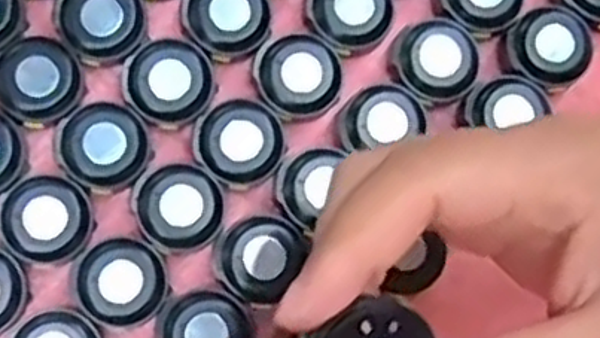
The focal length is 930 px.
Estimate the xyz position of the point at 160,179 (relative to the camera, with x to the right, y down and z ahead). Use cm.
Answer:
(-4.6, 0.3, 30.2)

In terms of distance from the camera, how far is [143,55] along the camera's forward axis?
30.7 cm

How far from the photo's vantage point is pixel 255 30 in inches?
12.40

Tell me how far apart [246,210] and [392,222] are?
4.75 inches

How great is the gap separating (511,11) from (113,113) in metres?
0.143

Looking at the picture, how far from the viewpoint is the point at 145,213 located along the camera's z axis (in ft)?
0.979

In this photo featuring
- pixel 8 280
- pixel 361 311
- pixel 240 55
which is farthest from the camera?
pixel 240 55

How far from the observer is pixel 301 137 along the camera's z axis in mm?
326

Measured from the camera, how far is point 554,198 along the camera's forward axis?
20.3 centimetres

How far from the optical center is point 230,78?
320 millimetres

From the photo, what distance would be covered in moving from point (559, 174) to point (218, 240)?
13.6 centimetres

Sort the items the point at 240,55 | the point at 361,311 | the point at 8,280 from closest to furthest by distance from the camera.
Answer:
the point at 361,311 → the point at 8,280 → the point at 240,55

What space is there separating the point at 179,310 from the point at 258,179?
50 millimetres

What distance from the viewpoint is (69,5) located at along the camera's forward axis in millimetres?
307

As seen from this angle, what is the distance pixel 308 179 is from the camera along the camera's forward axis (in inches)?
12.05

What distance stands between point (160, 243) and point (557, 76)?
0.149 metres

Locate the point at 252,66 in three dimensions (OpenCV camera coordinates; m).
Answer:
(-0.016, -0.035, 0.319)

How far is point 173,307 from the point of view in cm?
29.8

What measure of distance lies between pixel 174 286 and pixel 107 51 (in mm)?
81

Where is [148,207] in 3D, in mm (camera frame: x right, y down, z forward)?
(-49, 13, 298)

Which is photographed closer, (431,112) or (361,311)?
(361,311)

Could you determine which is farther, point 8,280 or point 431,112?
point 431,112

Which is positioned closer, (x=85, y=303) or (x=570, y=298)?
(x=570, y=298)
